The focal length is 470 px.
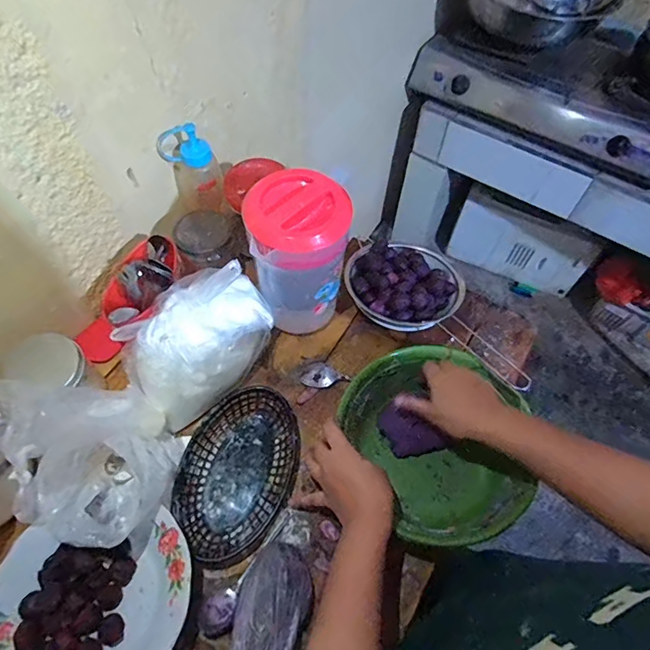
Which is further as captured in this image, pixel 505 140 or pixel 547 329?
pixel 547 329

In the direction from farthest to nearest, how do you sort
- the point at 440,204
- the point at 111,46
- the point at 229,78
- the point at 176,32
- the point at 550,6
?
the point at 440,204
the point at 550,6
the point at 229,78
the point at 176,32
the point at 111,46

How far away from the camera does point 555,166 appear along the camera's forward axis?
1232 mm

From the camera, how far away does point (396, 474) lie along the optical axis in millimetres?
614

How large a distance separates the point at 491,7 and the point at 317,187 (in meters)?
0.920

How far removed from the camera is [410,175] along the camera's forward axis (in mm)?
1627

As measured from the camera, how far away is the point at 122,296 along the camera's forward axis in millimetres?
640

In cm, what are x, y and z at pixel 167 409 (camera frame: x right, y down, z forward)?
(-20.5, 10.9, 60.3)

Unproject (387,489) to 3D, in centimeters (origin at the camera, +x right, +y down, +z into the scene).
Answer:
(6.7, 17.6, 50.0)

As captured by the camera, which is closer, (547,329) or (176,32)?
(176,32)

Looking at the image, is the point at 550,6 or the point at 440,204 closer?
the point at 550,6

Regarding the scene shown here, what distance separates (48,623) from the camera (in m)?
0.468

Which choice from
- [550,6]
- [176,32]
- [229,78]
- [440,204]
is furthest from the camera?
[440,204]

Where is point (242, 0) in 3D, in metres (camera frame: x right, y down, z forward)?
(-0.120, -0.471, 0.674)

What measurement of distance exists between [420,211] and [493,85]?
527 millimetres

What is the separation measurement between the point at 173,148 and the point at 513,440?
60.0 cm

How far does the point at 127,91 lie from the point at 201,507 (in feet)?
1.735

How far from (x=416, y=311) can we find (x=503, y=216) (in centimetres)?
113.7

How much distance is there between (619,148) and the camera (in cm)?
114.9

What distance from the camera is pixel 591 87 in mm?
1197

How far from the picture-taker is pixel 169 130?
66.8 centimetres

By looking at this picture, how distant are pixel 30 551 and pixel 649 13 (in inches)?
65.73

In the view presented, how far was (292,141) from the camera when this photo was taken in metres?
0.952
